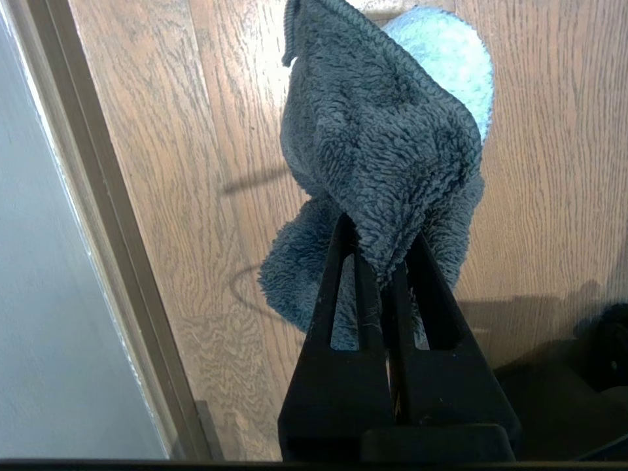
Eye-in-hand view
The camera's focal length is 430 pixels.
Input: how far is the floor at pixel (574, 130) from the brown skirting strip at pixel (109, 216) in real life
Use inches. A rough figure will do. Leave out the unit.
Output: 20
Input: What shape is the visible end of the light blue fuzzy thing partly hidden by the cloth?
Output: rounded
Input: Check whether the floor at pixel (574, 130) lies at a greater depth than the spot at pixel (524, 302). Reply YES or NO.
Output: NO
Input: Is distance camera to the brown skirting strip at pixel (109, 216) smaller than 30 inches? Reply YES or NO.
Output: YES
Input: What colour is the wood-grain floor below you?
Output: The floor is brown.
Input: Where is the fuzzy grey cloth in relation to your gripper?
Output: between its fingers
